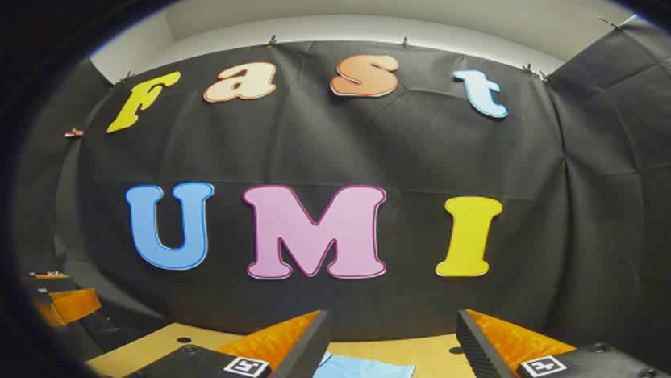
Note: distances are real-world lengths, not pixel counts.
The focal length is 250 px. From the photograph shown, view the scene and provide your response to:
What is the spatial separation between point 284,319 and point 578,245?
100.4cm

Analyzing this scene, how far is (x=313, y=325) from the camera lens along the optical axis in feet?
0.384

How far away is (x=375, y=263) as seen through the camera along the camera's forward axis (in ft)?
2.011

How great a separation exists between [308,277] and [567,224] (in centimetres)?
87.9

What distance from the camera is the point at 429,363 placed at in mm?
483

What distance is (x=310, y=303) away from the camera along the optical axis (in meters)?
0.616

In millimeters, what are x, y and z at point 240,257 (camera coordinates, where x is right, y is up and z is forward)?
(-277, -199, 622)

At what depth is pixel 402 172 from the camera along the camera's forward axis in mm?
617

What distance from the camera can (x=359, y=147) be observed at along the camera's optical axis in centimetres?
63.1

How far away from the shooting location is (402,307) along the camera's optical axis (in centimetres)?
61.6

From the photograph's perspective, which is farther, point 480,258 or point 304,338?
point 480,258

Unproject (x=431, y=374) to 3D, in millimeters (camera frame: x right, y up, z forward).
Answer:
(220, -545, 417)

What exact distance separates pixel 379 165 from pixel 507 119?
0.478 meters

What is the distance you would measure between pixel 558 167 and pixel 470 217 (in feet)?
1.407

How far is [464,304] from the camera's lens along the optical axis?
0.613m

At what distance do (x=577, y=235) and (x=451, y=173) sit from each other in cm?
52.7

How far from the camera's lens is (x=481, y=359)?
6.7 cm

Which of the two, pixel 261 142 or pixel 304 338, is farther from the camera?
pixel 261 142

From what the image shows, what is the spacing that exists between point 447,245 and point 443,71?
63.7 centimetres

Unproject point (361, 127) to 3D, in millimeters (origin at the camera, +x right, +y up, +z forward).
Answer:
(62, 189, 635)
